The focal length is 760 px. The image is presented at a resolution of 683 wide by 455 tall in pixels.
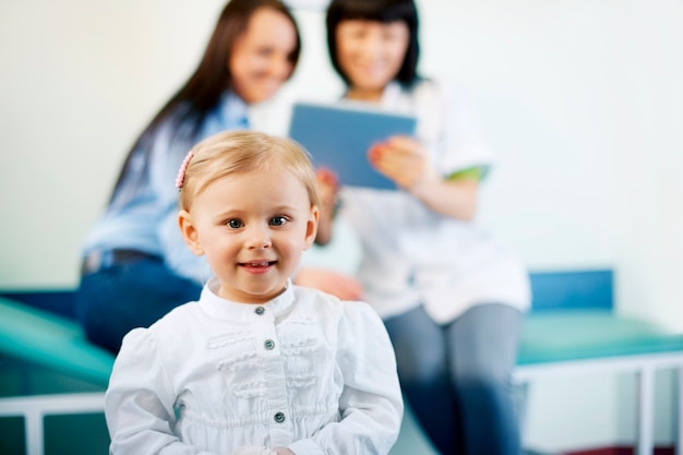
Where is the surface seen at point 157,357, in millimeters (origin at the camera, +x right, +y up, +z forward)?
(-199, -141, 823)

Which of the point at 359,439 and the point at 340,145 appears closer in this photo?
the point at 359,439

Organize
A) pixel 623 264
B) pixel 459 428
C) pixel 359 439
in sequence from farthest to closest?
pixel 623 264 → pixel 459 428 → pixel 359 439

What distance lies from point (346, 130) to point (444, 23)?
0.39 m

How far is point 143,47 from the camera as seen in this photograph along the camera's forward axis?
1417 millimetres

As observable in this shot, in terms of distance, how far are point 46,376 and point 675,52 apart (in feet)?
4.43

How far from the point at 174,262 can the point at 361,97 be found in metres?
0.51

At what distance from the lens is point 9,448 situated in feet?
4.28

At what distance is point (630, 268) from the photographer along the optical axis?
1686 mm

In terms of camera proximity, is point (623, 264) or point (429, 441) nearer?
point (429, 441)

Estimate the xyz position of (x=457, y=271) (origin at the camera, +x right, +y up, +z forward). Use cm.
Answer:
(23, -9, 150)

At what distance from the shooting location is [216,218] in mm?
816

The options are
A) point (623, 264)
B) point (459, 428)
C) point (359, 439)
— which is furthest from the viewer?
point (623, 264)

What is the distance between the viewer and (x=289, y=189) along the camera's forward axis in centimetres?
83

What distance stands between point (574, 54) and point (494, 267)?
0.53 meters

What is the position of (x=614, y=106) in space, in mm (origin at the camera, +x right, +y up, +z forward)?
(597, 264, 1658)

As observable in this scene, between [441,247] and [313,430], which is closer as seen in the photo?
[313,430]

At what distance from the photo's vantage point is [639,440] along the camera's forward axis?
4.96 feet

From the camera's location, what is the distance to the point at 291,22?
1.45 m

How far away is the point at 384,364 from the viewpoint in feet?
2.89

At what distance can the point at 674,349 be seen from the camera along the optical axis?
1531 mm

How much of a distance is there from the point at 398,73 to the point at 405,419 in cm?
67

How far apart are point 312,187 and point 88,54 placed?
2.41 ft
